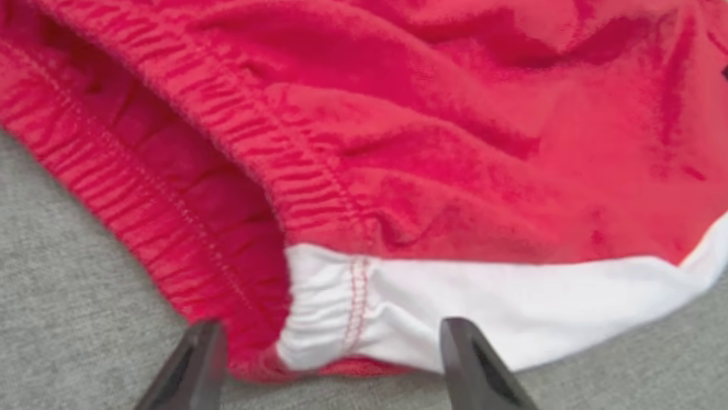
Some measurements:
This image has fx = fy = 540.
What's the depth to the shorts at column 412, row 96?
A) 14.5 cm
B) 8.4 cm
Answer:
A
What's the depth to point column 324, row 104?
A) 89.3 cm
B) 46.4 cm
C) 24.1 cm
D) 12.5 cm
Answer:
D
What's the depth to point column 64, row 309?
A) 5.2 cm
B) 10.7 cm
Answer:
B
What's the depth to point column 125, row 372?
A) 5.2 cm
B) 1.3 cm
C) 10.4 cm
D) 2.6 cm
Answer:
C
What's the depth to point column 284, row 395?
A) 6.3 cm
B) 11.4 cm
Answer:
B
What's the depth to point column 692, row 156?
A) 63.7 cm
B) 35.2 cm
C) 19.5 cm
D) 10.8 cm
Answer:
C
